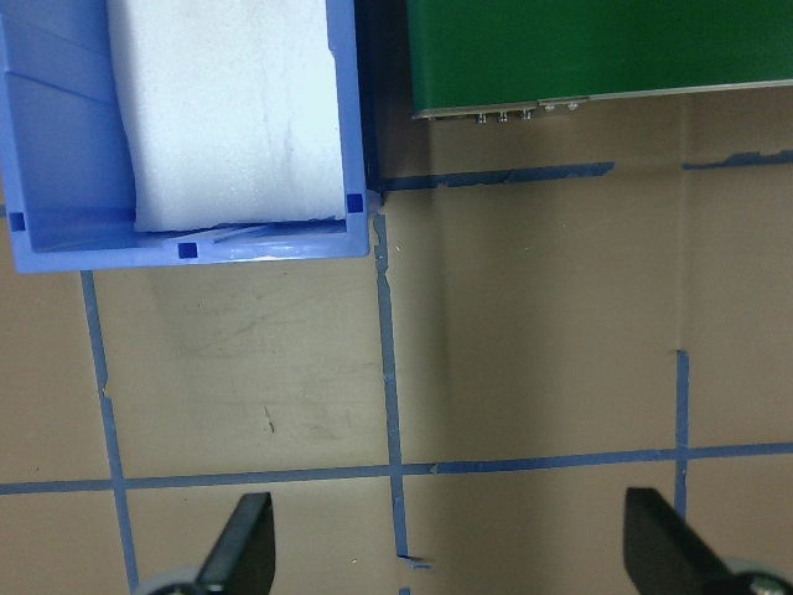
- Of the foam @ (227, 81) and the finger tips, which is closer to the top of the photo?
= the foam @ (227, 81)
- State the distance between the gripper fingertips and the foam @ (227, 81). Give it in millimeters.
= 353
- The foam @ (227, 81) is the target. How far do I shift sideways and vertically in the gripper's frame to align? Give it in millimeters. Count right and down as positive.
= -137, -183
